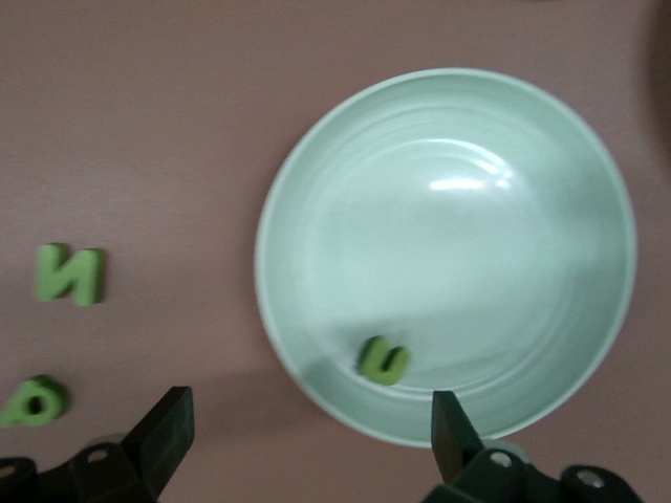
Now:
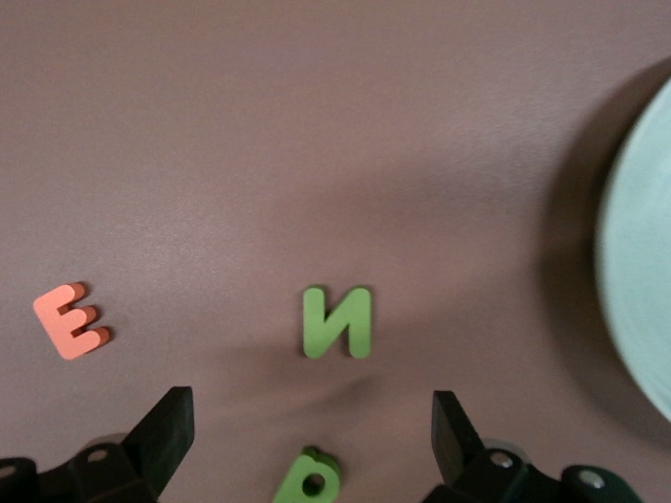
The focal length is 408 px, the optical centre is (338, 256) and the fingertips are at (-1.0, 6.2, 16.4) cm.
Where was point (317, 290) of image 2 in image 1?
[51, 247]
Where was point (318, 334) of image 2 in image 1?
[48, 282]
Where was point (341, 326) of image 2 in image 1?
[69, 278]
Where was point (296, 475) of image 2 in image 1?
[21, 396]
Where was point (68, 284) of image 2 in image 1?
out of view
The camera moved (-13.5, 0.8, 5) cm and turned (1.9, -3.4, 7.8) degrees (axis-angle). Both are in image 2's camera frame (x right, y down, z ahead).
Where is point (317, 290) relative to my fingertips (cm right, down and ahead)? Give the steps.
Match in image 1: (51, 247)
Lens distortion: small
With the camera's turn undone = (51, 247) rotated by (-1.9, 3.4, -7.8) degrees = (88, 297)
Parallax in x = 88 - 317 = -229 px
Pixels from centre = 88 - 338 = -250 px
Depth = (focal length · move right - pixels from centre · move ahead) / parallax = (408 · (-13.5) - (-250) · 5) / (-229) = (-5508 - (-1250)) / (-229) = -4258 / (-229) = 18.6 cm
Right of the camera = (x - centre x) · depth / focal length = (317 - 338) · 18.6 / 408 = -1.0 cm
Down from the camera = (y - centre y) · depth / focal length = (290 - 256) · 18.6 / 408 = 1.6 cm
Offset = (right, down, depth) - fingertips = (-1.0, 1.6, 18.6) - (-1.0, 6.2, 16.4) = (0.0, -4.6, 2.2) cm
Would the fingertips close on that exact spot? no
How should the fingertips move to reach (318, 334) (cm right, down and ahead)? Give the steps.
Match in image 1: (48, 282)
Lens distortion: small
With the camera's turn undone = (48, 282) rotated by (-1.9, 3.4, -7.8) degrees = (89, 331)
Parallax in x = 89 - 318 = -229 px
Pixels from centre = 89 - 338 = -249 px
Depth = (focal length · move right - pixels from centre · move ahead) / parallax = (408 · (-13.5) - (-249) · 5) / (-229) = (-5508 - (-1245)) / (-229) = -4263 / (-229) = 18.6 cm
Right of the camera = (x - centre x) · depth / focal length = (318 - 338) · 18.6 / 408 = -0.9 cm
Down from the camera = (y - centre y) · depth / focal length = (334 - 256) · 18.6 / 408 = 3.6 cm
Offset = (right, down, depth) - fingertips = (-0.9, 3.6, 18.6) - (-1.0, 6.2, 16.4) = (0.1, -2.6, 2.2) cm
Would the fingertips close on that exact spot? no
